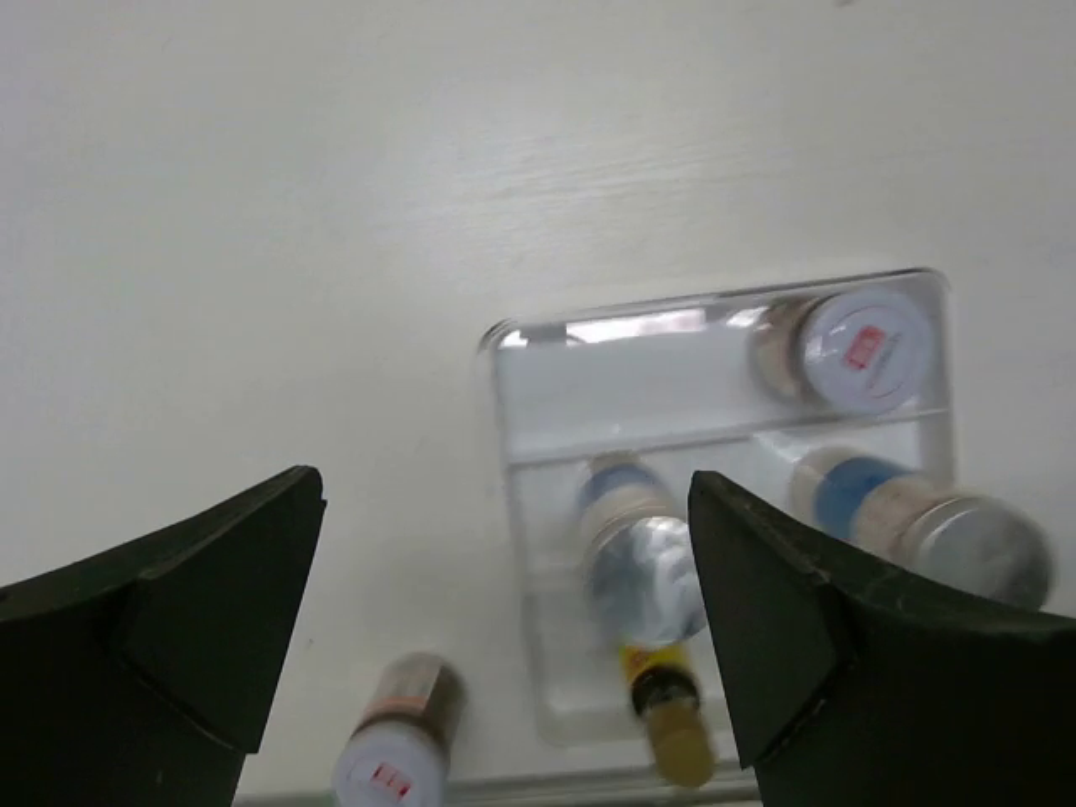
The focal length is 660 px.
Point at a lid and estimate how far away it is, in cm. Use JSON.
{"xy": [865, 345], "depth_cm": 31.9}
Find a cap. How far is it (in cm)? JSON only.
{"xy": [678, 735], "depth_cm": 28.4}
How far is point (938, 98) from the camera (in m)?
0.397
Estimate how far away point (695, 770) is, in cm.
28.3
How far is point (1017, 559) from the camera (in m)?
0.269
